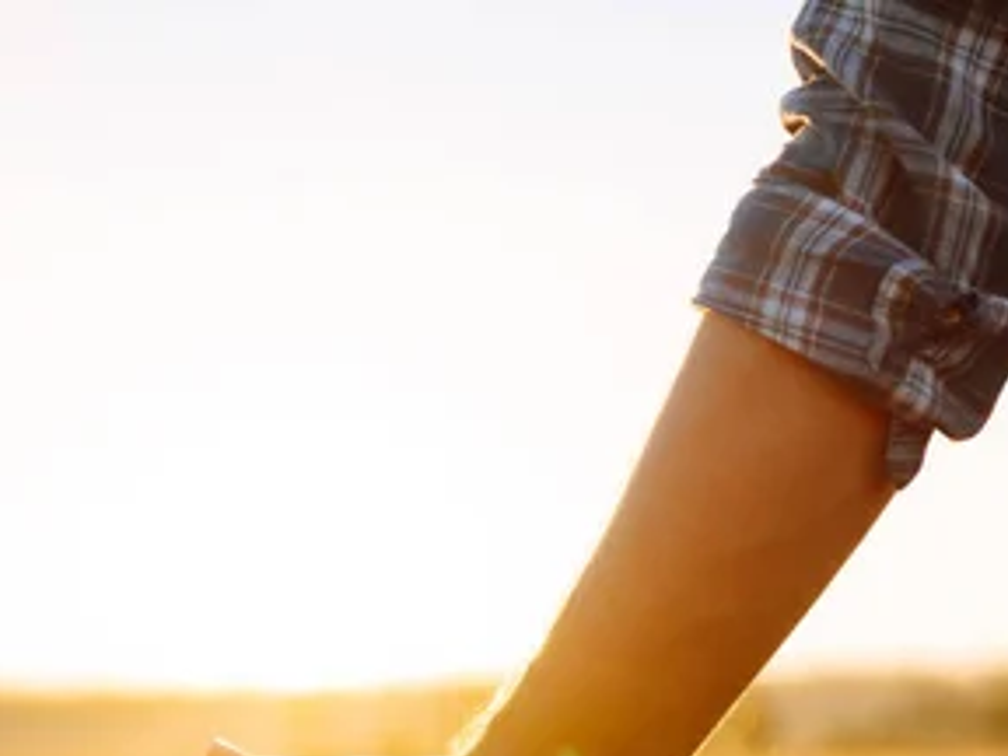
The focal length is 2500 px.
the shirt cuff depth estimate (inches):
40.1
